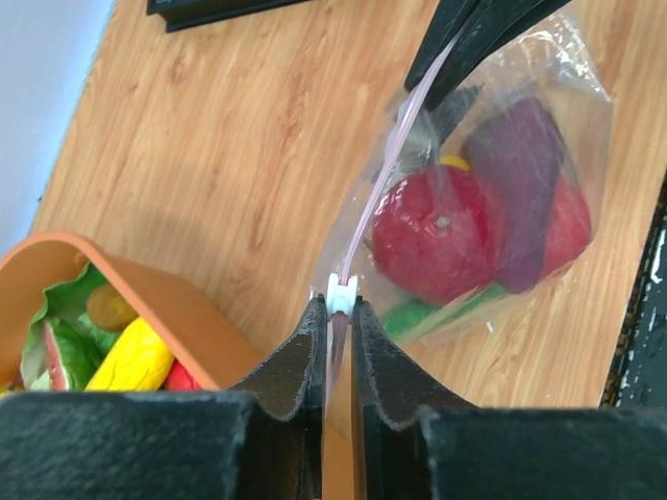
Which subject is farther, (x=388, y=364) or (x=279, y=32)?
(x=279, y=32)

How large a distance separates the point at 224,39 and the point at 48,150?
0.296 m

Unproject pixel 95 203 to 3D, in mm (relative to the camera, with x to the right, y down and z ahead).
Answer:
(-309, -60, 591)

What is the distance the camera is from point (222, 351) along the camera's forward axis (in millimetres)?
373

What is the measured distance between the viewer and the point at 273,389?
0.251ft

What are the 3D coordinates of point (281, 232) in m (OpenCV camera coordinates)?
(-0.056, -0.019, 0.491)

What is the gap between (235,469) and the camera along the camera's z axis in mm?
31

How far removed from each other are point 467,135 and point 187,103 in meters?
0.453

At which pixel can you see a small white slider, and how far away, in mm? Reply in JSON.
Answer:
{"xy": [342, 291], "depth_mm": 137}

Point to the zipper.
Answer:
[386, 177]

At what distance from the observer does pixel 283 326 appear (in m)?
0.471

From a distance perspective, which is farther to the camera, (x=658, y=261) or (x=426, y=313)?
(x=658, y=261)

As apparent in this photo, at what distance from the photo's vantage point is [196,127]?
55.6 cm

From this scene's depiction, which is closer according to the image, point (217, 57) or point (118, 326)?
point (118, 326)

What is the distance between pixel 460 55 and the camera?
142 mm

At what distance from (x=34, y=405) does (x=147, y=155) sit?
1.948 ft

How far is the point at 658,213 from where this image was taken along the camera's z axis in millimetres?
374

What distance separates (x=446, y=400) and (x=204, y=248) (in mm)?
477

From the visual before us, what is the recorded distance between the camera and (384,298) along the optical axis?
215mm
